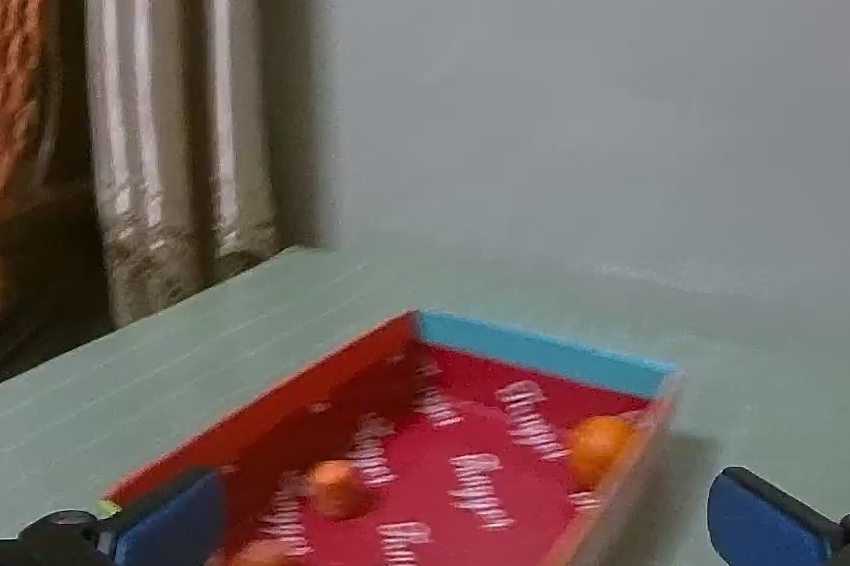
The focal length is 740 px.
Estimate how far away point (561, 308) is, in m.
0.606
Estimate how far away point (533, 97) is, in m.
0.608
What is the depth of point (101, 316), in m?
0.805
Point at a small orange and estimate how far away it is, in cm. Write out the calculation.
Location: (598, 440)
Edges: (573, 476), (612, 415)
Apparent size = √((612 − 573)² + (476 − 415)²) = 72 px
Actual size ≈ 3.6 cm
Depth = focal length × actual size ÷ apparent size = 740 × 3.6 ÷ 72 = 37.0 cm
